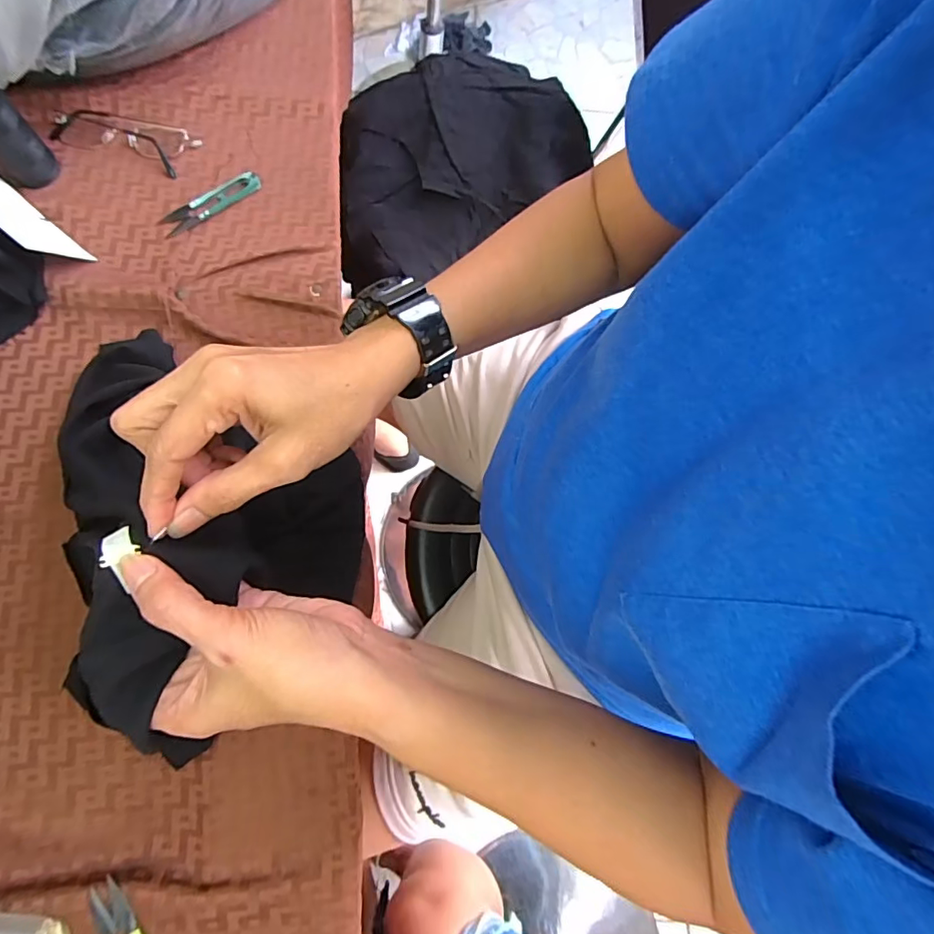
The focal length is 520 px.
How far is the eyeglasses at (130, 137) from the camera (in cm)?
49.9
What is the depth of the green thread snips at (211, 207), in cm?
48.7
